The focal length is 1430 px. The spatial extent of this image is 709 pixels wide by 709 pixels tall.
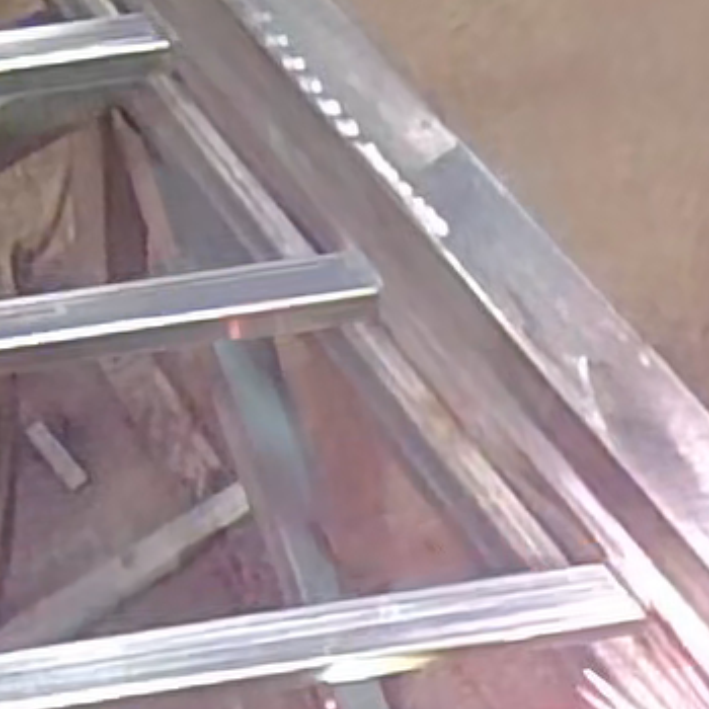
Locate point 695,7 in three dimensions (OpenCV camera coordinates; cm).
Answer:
(38.0, -38.7, 158.1)

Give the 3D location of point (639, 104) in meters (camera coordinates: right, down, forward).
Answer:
(0.308, -0.272, 1.545)

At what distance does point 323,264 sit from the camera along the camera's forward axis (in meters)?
0.501

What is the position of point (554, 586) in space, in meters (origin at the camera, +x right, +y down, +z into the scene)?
(0.061, 0.071, 0.446)

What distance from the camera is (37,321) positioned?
1.625 ft

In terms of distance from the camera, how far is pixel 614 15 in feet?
5.232

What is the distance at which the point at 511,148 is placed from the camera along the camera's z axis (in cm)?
154.1

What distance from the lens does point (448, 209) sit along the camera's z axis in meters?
0.553

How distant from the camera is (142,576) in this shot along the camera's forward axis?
1.331 metres

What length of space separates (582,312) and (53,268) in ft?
3.659

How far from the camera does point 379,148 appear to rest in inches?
22.22

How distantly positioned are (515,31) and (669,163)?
25.3 cm

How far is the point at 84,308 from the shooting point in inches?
19.45

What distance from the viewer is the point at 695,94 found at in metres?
1.527
